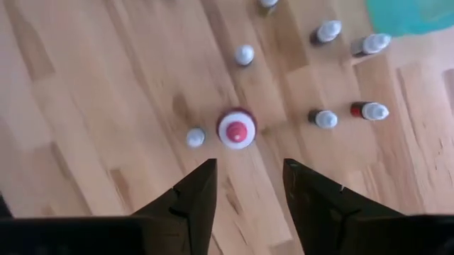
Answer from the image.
What's the horizontal offset of the taller red bottle at pixel <236, 129> from the tool tip in this view? Use m.
left: 0.007 metres
How far in front of the tool tip does the taller red bottle at pixel <236, 129> sit along the approach axis, ignoring sideways offset?
A: 0.040 metres
B: 0.060 metres
C: 0.134 metres
D: 0.090 metres
B
